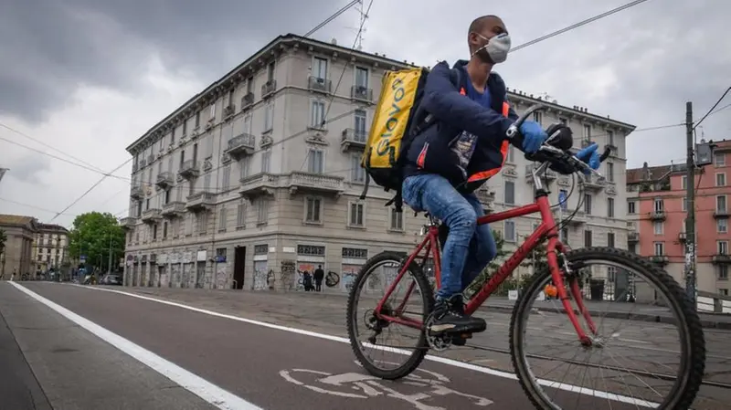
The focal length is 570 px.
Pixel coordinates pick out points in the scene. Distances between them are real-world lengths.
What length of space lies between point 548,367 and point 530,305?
31 centimetres

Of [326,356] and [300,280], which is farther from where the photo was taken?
[300,280]

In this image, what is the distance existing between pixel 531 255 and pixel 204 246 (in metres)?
42.5

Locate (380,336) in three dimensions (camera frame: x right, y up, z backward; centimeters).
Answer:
(11, -94, -409)

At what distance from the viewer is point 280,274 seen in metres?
34.8

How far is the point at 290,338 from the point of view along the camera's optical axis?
5918 millimetres

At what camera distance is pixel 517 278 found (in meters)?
7.63

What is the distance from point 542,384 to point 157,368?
8.87ft

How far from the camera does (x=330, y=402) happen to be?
10.3 ft

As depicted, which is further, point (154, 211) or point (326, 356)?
point (154, 211)

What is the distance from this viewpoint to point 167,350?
4.98 m

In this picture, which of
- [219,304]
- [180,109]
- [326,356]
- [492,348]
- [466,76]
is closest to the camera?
[466,76]

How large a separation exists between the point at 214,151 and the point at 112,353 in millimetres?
41448

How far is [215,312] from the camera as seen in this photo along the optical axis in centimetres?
977

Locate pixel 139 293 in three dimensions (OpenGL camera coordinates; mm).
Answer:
(-7405, -2902, -18641)

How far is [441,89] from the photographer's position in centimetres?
329

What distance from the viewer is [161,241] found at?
53188mm

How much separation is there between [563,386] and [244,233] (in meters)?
37.1

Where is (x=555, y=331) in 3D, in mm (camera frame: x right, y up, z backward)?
(955, -640, -2867)

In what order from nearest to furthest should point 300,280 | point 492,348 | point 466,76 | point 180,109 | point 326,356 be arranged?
1. point 466,76
2. point 326,356
3. point 492,348
4. point 300,280
5. point 180,109

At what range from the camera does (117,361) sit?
14.5 ft

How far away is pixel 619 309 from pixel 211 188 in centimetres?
4369

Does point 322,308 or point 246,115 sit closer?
point 322,308
